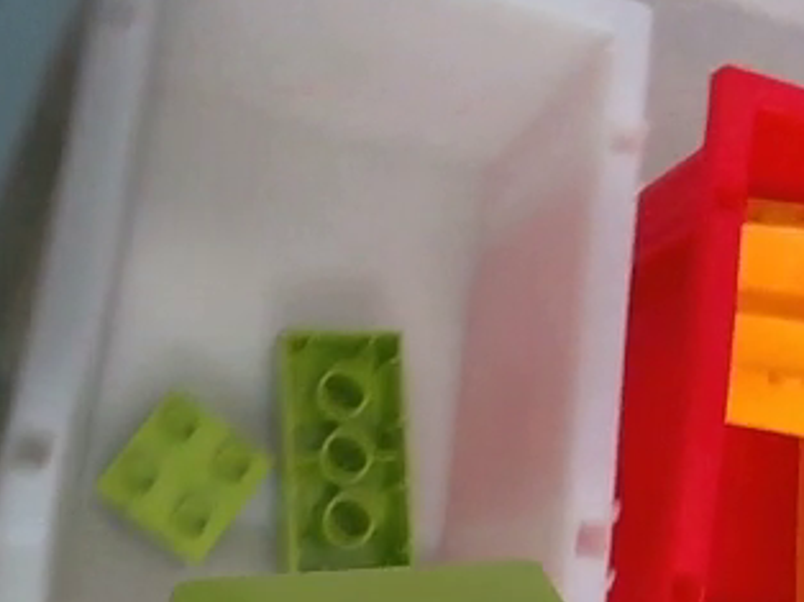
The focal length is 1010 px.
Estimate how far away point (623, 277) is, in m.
0.22
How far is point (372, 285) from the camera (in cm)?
28.2
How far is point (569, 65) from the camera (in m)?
0.24
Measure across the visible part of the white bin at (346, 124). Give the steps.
Physical size: about 11.9 cm
Opposite edges: (40, 292), (622, 339)
Apparent size = sqrt((622 - 40)^2 + (339 - 292)^2) = 584 px
